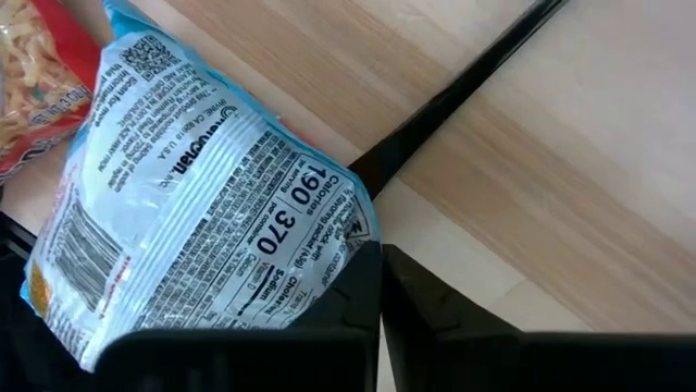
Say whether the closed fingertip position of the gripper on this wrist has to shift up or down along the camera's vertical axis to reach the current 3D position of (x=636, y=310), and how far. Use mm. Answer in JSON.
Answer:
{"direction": "down", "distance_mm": 19}

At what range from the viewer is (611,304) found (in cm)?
11.6

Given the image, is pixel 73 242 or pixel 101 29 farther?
pixel 101 29

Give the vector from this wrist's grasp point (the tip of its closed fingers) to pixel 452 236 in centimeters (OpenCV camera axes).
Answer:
(2.6, -0.5, 1.3)

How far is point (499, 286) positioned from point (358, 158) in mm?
67

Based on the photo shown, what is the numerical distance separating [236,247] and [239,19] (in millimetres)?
73

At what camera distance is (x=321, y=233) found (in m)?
0.101

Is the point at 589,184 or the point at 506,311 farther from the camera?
the point at 506,311

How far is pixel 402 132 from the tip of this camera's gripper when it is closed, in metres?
0.039

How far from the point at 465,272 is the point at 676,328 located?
67 mm

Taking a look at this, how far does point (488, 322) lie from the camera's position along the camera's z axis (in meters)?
0.059

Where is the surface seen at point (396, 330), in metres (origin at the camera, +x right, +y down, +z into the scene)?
(0.011, 0.031, 0.080)

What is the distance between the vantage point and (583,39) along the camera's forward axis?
3.63 inches

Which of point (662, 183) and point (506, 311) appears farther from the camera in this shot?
point (506, 311)

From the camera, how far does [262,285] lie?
0.320 feet

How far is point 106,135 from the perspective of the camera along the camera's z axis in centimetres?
9.5

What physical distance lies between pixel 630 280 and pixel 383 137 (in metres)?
0.091

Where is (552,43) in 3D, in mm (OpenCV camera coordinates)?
(55, -41, 94)

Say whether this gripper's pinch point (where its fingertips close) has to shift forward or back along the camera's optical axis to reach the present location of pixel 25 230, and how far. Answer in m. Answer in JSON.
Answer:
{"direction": "forward", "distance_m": 0.069}

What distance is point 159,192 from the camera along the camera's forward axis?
0.307 feet

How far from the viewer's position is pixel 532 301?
0.123 m

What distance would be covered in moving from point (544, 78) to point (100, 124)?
4.86 inches

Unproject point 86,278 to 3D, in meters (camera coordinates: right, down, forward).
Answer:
(-0.078, 0.024, 0.105)

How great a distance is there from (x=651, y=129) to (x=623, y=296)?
0.055 m

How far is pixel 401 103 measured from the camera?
0.110 m
